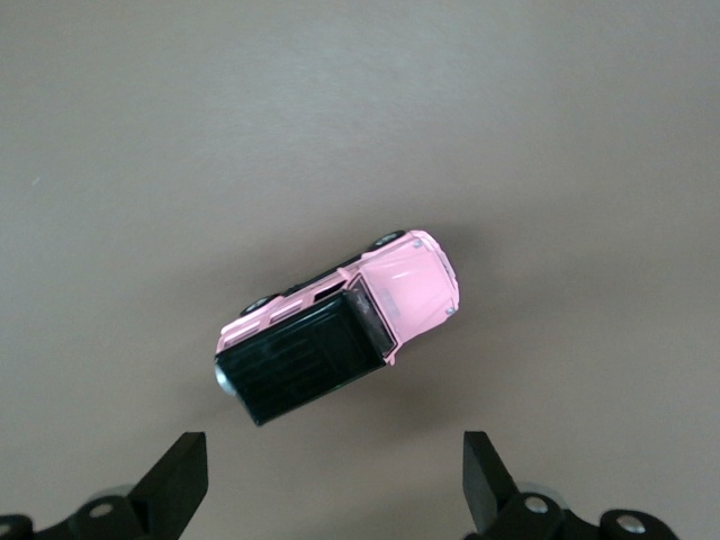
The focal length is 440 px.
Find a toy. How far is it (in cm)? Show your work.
Location: (306, 340)
Edges: (221, 385), (451, 267)
Apparent size = sqrt((451 - 221)**2 + (385 - 267)**2) = 259 px
Real size ~ 12.6 cm
Depth = focal length * real size / apparent size = 440 * 12.6 / 259 = 21.4 cm
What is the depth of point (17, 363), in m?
0.25
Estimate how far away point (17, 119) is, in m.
0.22
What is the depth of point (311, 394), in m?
0.20
